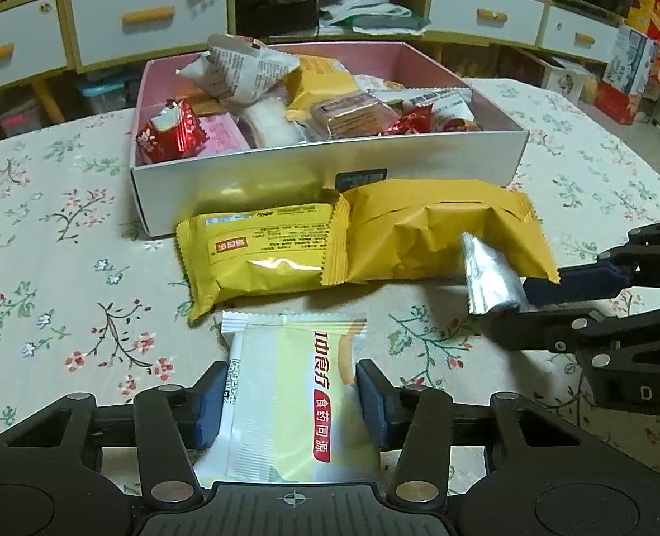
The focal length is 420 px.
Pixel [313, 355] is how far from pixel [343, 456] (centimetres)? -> 4.1 cm.
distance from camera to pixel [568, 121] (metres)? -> 0.409 m.
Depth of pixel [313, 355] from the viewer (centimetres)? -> 15.2 cm.
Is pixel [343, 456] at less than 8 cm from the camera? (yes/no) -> No.
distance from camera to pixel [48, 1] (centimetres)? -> 61.2 cm.
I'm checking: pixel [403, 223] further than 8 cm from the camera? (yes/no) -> Yes.
